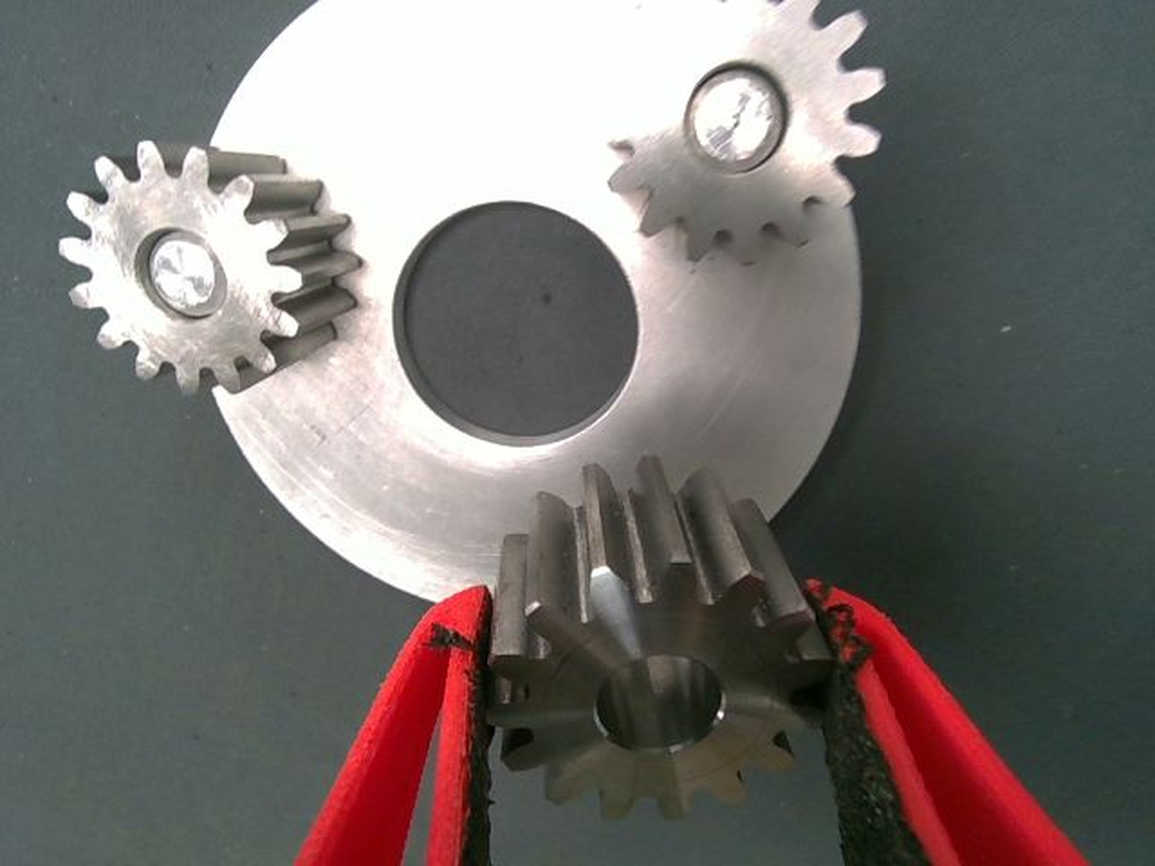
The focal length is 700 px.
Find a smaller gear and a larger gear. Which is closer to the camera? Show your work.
Smaller gear: pixel (210, 257), depth: about 11.9 cm
Larger gear: pixel (659, 648), depth: about 8.0 cm
Compare the depths: 8.0 < 11.9
Answer: larger gear
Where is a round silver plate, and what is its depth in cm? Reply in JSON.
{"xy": [430, 112], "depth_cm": 13.4}
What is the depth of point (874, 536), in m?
0.17
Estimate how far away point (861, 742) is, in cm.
7.3
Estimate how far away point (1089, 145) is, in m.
0.14
